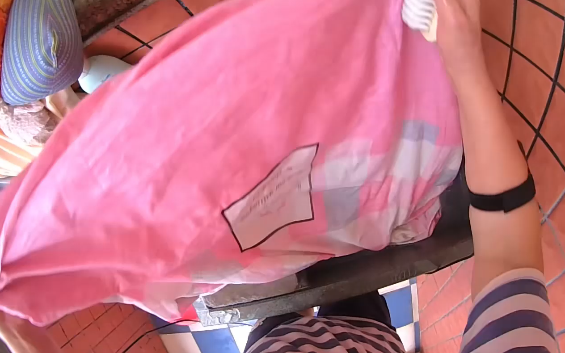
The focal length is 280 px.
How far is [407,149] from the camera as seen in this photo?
0.42 m

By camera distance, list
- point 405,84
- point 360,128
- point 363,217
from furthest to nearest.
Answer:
point 363,217 → point 360,128 → point 405,84

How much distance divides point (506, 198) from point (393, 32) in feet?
0.66

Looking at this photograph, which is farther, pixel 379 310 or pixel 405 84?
pixel 379 310

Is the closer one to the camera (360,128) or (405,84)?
(405,84)

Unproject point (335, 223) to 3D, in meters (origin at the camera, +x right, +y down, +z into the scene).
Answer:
(0.095, 0.082, 0.477)

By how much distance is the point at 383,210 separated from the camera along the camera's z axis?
1.656ft

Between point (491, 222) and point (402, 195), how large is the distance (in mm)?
271

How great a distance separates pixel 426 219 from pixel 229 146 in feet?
1.63

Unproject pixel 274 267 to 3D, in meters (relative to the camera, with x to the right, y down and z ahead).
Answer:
(-0.013, 0.140, 0.408)

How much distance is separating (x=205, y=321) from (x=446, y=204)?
61.5cm

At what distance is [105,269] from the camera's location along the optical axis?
0.778ft

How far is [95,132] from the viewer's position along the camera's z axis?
0.498 ft

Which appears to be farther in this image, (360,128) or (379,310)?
(379,310)

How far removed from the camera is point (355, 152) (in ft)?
1.28

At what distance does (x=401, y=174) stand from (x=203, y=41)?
1.313 ft

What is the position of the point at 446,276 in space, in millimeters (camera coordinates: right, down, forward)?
(656, 379, 895)

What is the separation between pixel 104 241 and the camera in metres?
0.22

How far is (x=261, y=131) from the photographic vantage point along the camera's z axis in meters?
0.25

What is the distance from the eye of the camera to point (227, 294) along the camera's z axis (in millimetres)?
494

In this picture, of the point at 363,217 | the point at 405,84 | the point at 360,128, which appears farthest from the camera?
the point at 363,217

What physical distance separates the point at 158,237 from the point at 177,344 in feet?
4.80

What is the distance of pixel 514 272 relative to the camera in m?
0.18
